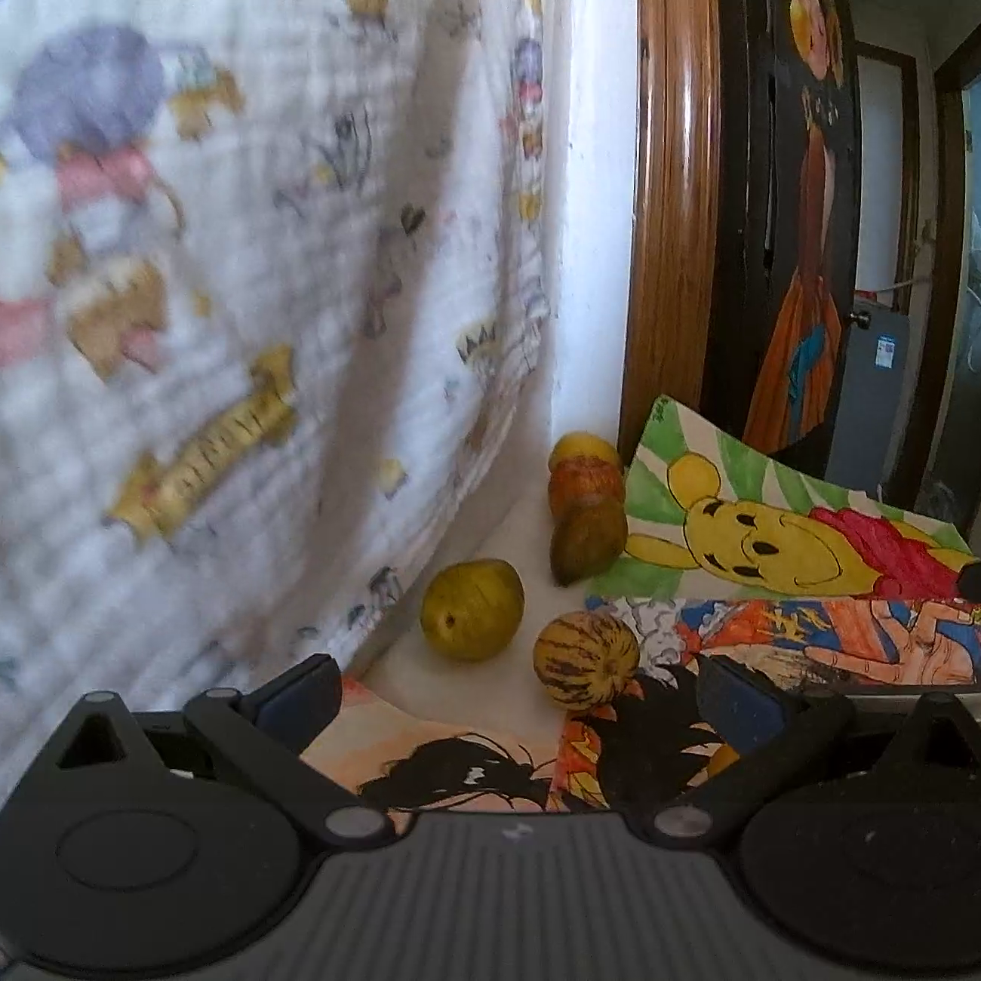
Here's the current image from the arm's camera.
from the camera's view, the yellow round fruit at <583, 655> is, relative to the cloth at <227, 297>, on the right.
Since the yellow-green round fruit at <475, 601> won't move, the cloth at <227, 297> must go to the right in the image to meet it.
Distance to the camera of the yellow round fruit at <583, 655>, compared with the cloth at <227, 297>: farther.
